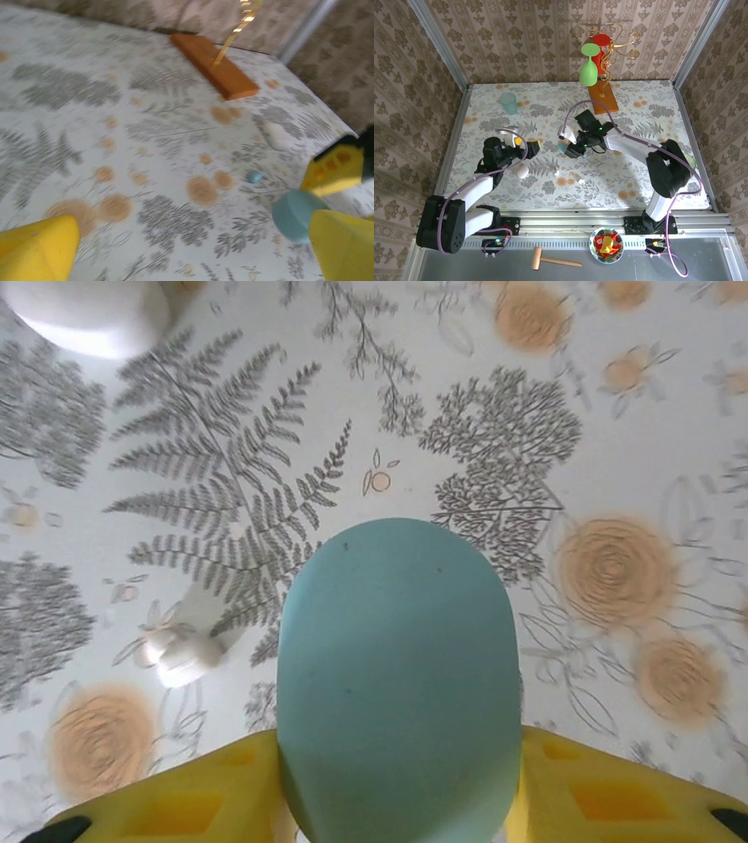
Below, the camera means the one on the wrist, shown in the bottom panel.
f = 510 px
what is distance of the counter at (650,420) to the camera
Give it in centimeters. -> approx. 18.9 cm
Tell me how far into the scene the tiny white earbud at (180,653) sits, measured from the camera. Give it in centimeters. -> approx. 17.9 cm
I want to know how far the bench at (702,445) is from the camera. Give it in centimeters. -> approx. 18.5 cm
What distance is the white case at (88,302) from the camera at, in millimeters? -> approx. 195 mm
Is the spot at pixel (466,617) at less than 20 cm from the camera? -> yes
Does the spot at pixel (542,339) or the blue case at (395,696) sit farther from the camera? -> the spot at pixel (542,339)
